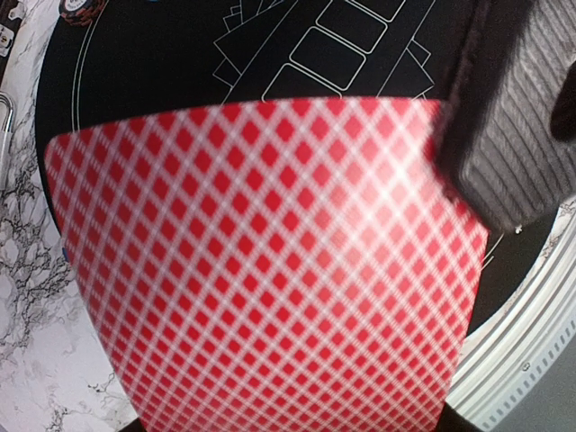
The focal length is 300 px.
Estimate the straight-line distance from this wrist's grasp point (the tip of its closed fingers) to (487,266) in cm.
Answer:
19.5

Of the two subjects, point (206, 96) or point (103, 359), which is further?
point (103, 359)

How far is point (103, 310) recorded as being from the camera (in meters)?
0.045

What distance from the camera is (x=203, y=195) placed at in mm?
41

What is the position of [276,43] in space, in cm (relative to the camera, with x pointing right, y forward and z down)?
(-1.2, 18.6, -12.4)

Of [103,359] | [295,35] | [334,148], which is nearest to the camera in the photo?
[334,148]

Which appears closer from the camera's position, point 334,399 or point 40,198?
point 334,399

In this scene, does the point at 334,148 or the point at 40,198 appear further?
the point at 40,198

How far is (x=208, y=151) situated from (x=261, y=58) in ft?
0.590

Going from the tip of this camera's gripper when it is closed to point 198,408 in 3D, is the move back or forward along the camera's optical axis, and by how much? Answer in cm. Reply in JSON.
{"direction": "back", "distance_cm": 4.3}

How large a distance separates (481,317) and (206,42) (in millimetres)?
303

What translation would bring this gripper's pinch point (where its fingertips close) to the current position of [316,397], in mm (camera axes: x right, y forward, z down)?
(3, -43, -21)

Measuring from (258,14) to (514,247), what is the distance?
0.272 metres

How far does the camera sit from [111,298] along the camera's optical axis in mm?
45

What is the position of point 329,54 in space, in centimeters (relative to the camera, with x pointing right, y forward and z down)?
(2.5, 18.8, -11.6)

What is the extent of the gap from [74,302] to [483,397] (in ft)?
1.292

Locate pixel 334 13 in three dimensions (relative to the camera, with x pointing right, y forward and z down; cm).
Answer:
(3.0, 18.5, -15.1)

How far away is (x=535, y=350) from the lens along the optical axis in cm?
22.7

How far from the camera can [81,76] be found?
0.181m

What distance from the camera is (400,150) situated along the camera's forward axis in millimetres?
41

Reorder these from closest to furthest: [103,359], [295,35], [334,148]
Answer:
[334,148] → [295,35] → [103,359]

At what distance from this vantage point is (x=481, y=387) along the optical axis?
230 millimetres

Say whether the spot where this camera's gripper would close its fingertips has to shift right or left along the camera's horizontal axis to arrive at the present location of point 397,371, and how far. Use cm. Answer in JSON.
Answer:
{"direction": "right", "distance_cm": 1.8}

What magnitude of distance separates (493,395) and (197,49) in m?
0.410

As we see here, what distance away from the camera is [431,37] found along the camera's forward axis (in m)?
0.188

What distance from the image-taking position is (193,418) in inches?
2.01

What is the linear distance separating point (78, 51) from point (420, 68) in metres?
0.271
